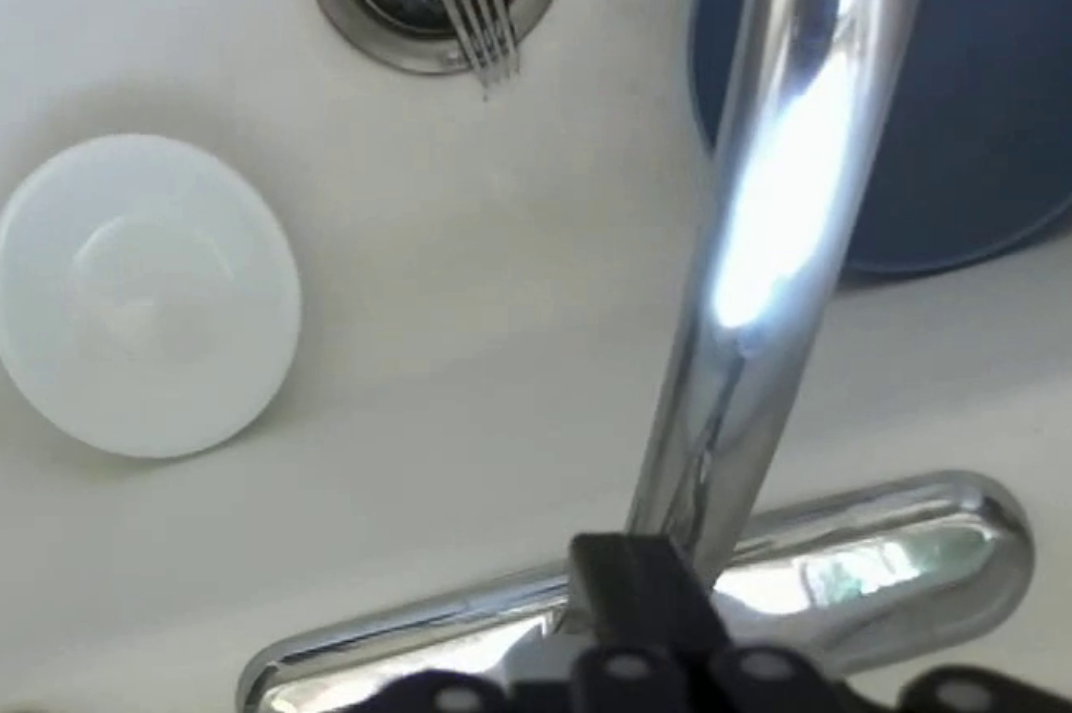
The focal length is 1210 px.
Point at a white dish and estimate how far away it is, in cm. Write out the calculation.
Location: (143, 281)
Edges: (143, 135), (143, 457)
Span in pixels = 457 − 135 = 322 px
Actual span ≈ 13.7 cm
Distance from the camera = focal length × actual span ÷ span in pixels = 1210 × 13.7 ÷ 322 = 51.5 cm
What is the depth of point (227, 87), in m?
0.526
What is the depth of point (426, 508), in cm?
41.7
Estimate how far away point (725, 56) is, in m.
0.459
